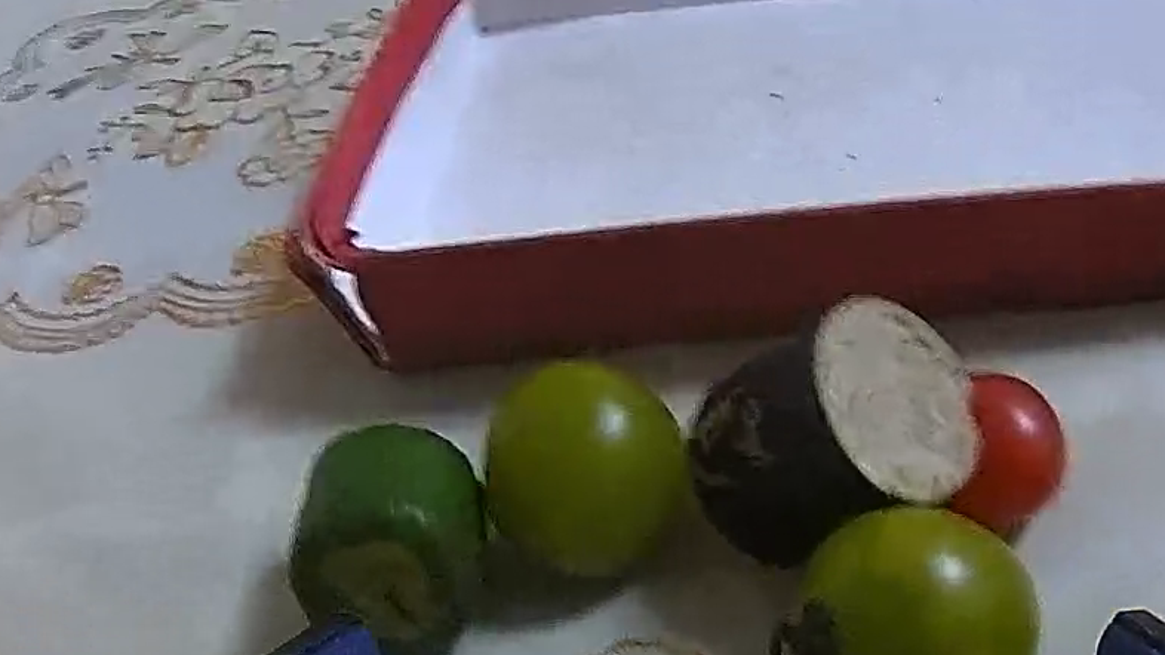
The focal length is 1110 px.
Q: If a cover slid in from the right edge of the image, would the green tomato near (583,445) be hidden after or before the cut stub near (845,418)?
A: After.
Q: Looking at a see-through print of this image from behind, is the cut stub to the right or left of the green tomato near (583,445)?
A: Left.
